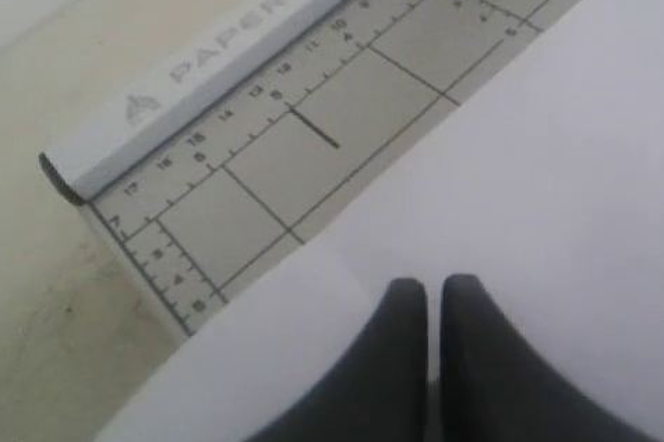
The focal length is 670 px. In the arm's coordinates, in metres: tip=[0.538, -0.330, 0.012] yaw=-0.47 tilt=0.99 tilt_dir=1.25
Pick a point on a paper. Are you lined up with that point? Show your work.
Paper: pixel (659, 145)
Spot straight below the gripper: (436, 351)
Error right in the picture ≈ 0.049 m
Error up in the picture ≈ 0.042 m
Picture right, in the arm's axes = (cos(yaw), sin(yaw)) = (cos(-0.47), sin(-0.47)) = (0.892, -0.453)
Picture up, in the arm's axes = (-sin(yaw), cos(yaw)) = (0.453, 0.892)
Move = error right * picture right + error up * picture up = 0.049 * (0.892, -0.453) + 0.042 * (0.453, 0.892) = (0.063, 0.015) m
Goal = tip + move = (0.538, -0.330) + (0.063, 0.015) = (0.601, -0.315) m
Distance to move = sqrt(0.063^2 + 0.015^2) = 0.065 m
Lined up (within 0.02 m)? 0.065 >= 0.02, so no
